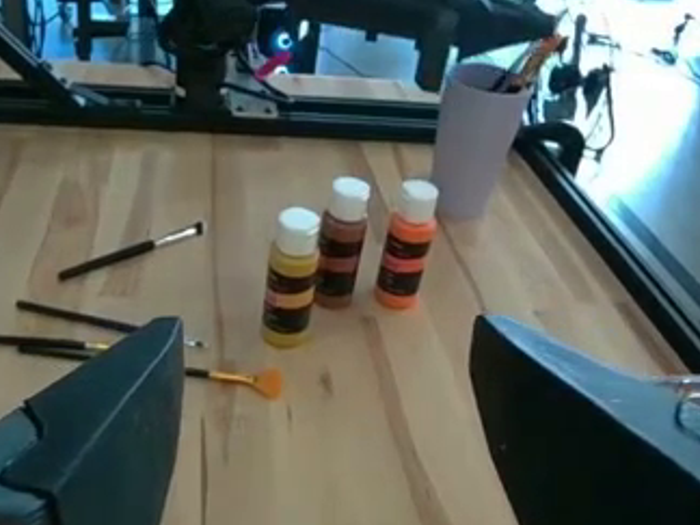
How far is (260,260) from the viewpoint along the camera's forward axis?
578 mm

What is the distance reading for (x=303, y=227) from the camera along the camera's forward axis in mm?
448

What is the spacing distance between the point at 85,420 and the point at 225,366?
41.1cm

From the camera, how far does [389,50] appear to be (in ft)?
11.34

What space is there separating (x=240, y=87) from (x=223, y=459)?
46.9 centimetres

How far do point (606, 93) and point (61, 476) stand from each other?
296.3 cm

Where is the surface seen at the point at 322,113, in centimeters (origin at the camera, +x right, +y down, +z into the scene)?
(-3.3, -17.2, 80.1)

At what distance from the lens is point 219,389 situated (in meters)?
0.46

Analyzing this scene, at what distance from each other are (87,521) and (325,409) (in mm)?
401

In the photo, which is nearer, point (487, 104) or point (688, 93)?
point (487, 104)

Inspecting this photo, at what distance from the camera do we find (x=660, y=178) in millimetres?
2820

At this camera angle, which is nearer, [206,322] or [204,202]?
[206,322]

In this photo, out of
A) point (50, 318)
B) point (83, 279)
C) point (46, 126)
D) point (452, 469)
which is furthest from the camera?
point (46, 126)

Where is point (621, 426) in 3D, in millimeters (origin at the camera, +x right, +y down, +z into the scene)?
(27, 17, 75)

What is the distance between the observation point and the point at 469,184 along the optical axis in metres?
0.66

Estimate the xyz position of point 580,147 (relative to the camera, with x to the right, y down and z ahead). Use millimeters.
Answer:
(255, -129, 810)

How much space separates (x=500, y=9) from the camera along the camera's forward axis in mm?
561

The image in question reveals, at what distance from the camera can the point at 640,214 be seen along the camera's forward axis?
254.9 cm

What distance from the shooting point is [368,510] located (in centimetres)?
40.2

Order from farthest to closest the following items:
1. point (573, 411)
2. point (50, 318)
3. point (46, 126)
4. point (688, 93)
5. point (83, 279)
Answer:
point (688, 93) → point (46, 126) → point (83, 279) → point (50, 318) → point (573, 411)

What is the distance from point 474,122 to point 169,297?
30.3cm

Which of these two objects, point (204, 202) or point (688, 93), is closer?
point (204, 202)

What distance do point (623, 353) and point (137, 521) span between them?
1.734ft
